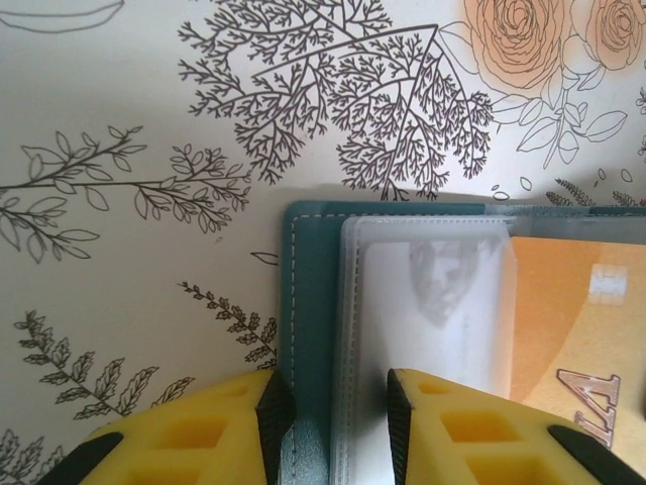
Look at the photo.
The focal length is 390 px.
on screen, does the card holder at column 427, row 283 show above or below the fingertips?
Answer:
above
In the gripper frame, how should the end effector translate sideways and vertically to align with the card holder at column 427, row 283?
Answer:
right by 23 mm, then up by 20 mm
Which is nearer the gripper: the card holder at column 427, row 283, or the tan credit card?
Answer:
the card holder
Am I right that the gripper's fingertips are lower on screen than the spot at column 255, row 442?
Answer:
no
